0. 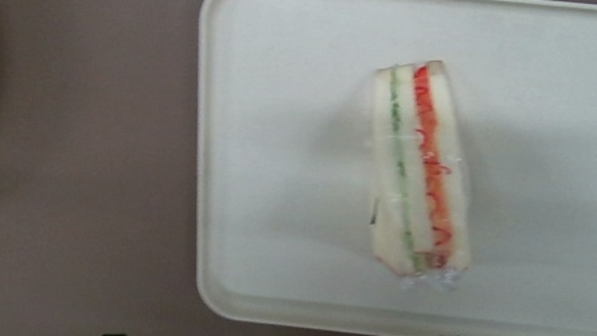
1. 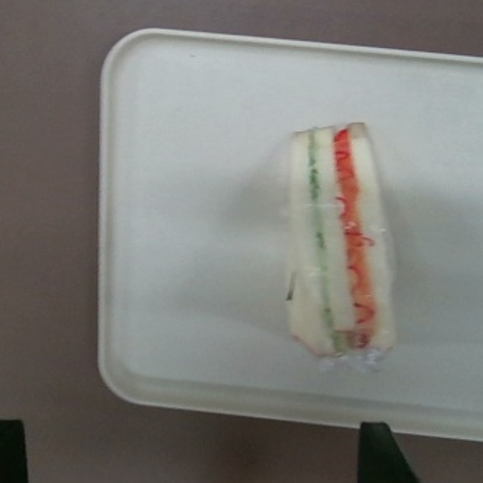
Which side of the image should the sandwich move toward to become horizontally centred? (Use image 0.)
left
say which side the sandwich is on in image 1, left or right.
right
